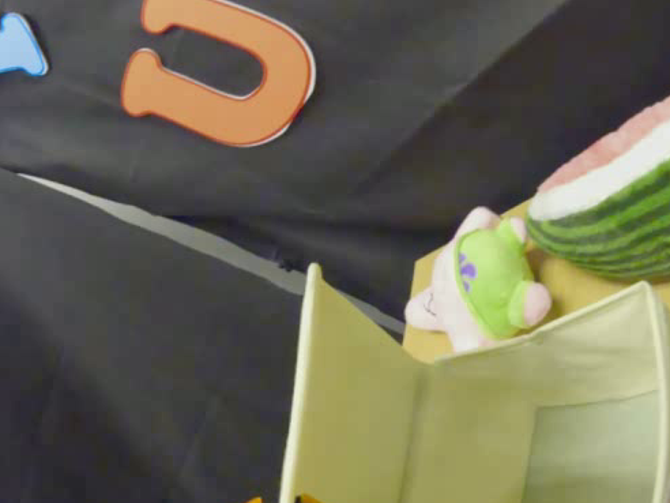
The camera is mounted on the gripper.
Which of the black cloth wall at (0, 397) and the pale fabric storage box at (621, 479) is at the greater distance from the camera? the black cloth wall
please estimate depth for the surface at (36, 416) about 69.7 centimeters
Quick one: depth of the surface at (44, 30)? about 55.6 centimeters
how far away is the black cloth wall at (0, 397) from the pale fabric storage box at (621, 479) about 104.3 centimeters
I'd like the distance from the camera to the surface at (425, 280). about 79.7 centimeters
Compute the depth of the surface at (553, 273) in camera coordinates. about 51.2 centimeters
